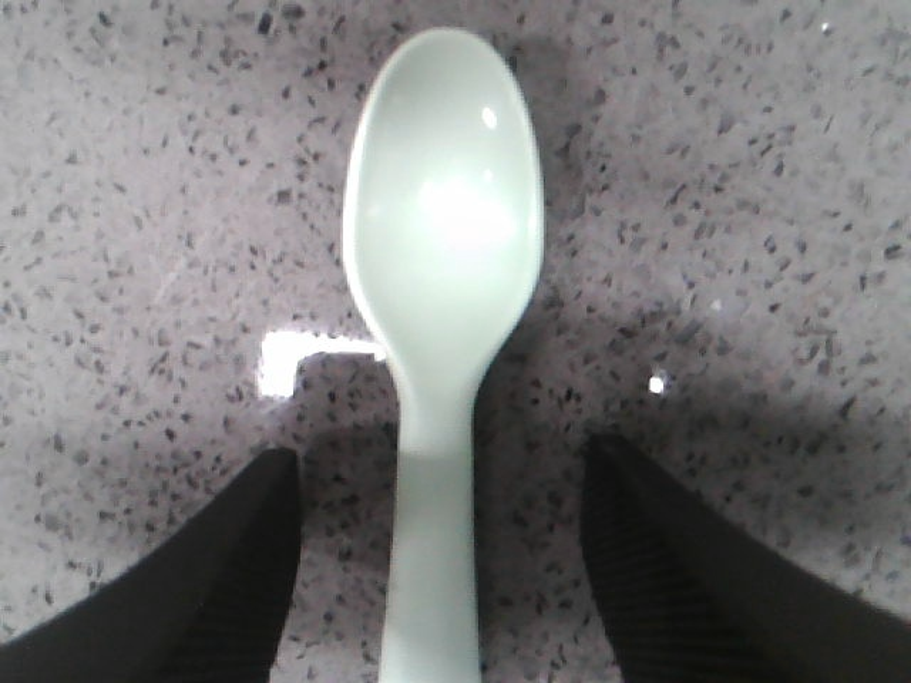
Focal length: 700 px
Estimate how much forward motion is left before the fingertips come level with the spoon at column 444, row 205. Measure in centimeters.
Estimated 1.3 cm.
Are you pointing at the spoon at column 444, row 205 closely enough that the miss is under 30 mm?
No.
